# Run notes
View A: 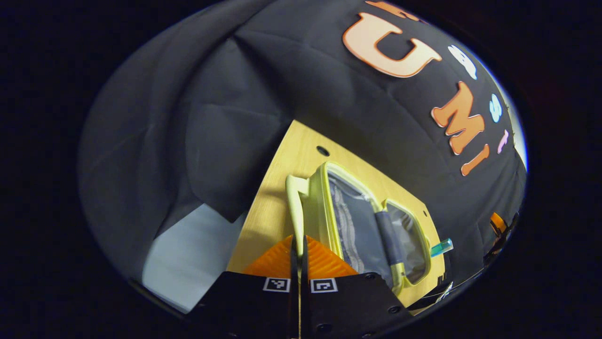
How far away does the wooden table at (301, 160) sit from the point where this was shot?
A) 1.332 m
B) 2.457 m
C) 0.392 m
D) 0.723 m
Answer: C)
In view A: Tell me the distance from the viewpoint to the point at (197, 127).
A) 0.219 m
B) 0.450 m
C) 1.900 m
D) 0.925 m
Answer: B)
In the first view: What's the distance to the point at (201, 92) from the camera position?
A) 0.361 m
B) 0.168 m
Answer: A)
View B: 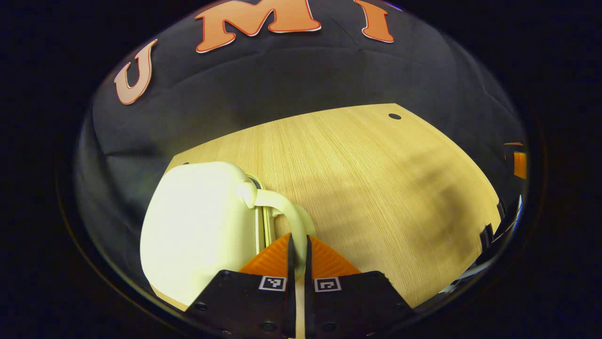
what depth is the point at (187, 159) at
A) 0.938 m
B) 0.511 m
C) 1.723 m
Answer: B)
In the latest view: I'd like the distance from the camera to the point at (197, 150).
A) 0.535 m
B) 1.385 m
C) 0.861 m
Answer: A)
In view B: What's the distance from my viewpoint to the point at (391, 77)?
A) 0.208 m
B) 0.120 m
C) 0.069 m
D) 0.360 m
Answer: D)
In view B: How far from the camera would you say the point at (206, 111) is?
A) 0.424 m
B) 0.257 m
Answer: A)
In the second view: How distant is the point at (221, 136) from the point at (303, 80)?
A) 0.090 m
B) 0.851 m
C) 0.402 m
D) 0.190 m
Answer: C)
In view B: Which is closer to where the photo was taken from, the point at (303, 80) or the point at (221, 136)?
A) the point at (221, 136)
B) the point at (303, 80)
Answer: B)
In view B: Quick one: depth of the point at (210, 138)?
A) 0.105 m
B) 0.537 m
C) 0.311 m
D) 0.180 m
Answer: B)
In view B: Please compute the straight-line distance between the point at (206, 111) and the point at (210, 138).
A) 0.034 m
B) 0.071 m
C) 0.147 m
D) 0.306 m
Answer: C)
